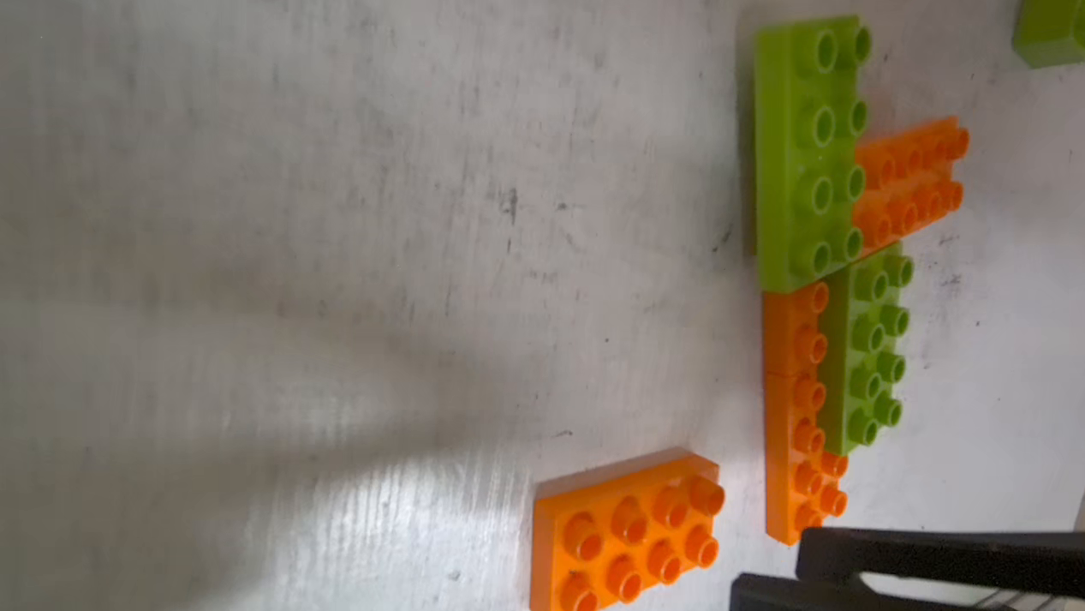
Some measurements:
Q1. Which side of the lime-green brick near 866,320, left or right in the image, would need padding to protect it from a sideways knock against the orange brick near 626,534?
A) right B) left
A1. B) left

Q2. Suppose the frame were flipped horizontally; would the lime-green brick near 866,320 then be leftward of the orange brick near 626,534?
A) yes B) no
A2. A) yes

